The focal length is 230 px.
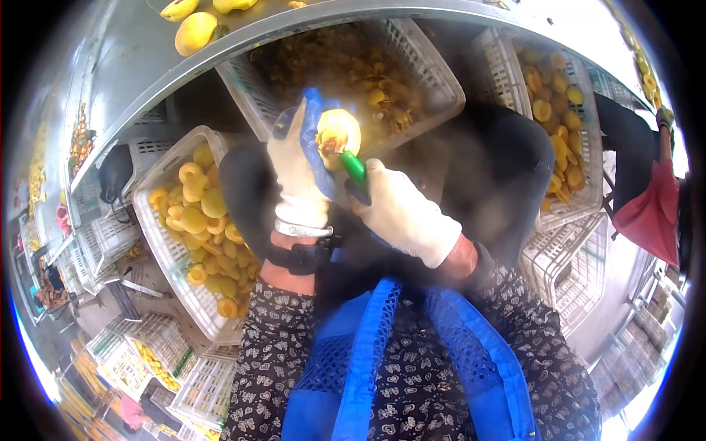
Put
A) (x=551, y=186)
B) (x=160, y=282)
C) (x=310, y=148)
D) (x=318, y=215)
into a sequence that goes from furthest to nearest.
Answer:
(x=160, y=282)
(x=551, y=186)
(x=318, y=215)
(x=310, y=148)

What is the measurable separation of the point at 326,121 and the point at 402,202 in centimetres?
11.4

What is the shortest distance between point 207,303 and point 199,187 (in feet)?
1.350

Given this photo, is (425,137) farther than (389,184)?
Yes

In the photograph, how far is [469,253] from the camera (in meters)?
0.210

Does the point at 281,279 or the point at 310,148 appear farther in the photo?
the point at 281,279

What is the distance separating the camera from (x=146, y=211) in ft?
1.444

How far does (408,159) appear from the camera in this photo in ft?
2.027

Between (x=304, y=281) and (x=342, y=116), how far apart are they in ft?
0.627

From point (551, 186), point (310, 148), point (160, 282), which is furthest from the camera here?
point (160, 282)

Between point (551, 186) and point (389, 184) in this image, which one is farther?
point (551, 186)

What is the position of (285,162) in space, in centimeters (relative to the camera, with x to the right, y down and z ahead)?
(-6.5, -6.5, 20.9)

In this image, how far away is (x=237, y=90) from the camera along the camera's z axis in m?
0.326

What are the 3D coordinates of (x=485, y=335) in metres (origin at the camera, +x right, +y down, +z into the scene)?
(0.108, 0.086, 0.143)

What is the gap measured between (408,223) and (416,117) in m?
0.381

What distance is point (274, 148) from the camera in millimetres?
215

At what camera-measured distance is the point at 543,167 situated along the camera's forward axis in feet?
0.614

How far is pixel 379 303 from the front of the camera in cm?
20.8

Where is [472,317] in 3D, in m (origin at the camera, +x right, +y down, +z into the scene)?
(0.107, 0.078, 0.167)

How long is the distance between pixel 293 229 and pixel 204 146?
35.5cm

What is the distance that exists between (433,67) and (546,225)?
0.431m

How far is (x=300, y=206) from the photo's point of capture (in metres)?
0.218

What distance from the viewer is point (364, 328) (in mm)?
177
